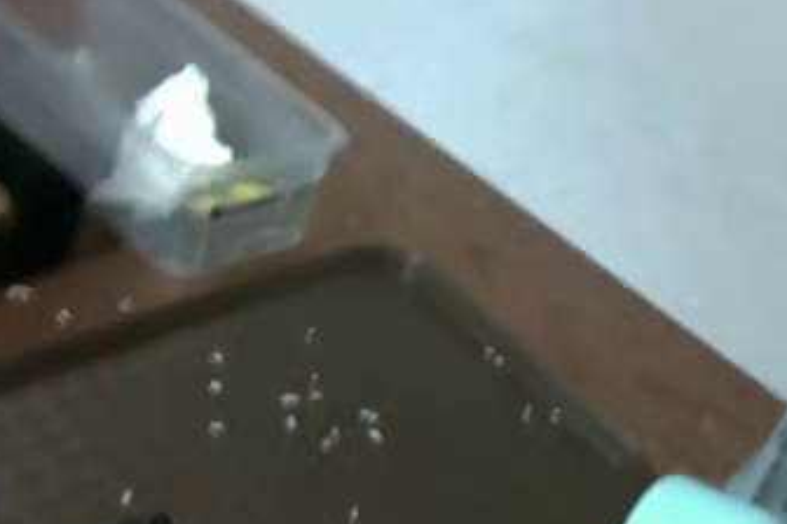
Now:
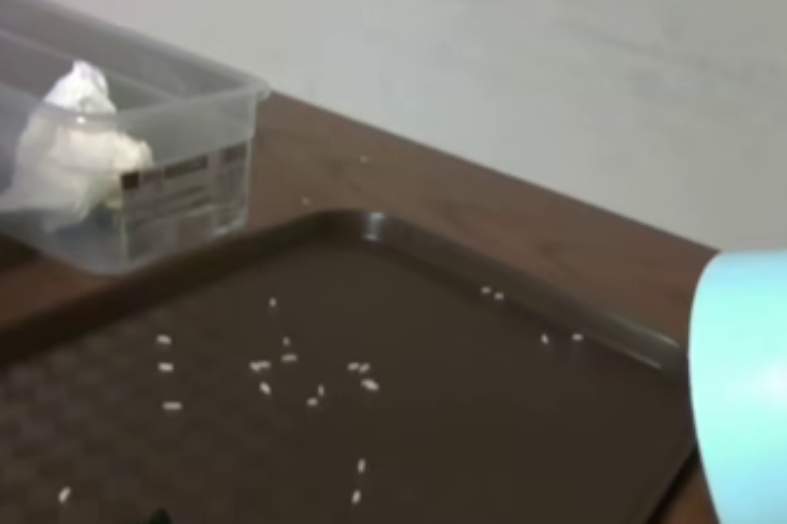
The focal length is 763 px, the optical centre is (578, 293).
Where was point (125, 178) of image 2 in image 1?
[212, 211]
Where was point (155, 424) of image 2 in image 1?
[202, 441]
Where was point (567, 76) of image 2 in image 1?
[612, 154]
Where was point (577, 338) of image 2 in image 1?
[555, 414]
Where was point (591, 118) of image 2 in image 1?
[623, 196]
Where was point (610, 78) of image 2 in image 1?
[648, 168]
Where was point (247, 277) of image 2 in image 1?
[293, 300]
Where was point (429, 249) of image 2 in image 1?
[451, 298]
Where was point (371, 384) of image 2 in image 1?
[376, 434]
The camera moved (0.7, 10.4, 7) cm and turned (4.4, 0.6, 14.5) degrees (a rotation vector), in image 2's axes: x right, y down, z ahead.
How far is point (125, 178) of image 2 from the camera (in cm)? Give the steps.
In image 1: (212, 211)
Lens distortion: small
Corrected for the turn = (212, 211) rotated by (-4.4, -0.6, -14.5) degrees = (201, 364)
Disparity in y = 364 - 178 = 186 px
Pixels from centre = 364 - 293 = 71 px
Depth = (focal length × move down - pixels from centre × move ahead) / disparity = (763 × 10.4 - 71 × 7) / 186 = (7935.2 - 497) / 186 = 7438.2 / 186 = 40.0 cm
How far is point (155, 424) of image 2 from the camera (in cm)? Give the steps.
In image 1: (202, 441)
Lens distortion: small
Corrected for the turn = (202, 441) rotated by (-4.4, -0.6, -14.5) degrees = (241, 597)
Disparity in y = 597 - 424 = 173 px
Pixels from centre = 597 - 293 = 304 px
Depth = (focal length × move down - pixels from centre × move ahead) / disparity = (763 × 10.4 - 304 × 7) / 173 = (7935.2 - 2128) / 173 = 5807.2 / 173 = 33.6 cm
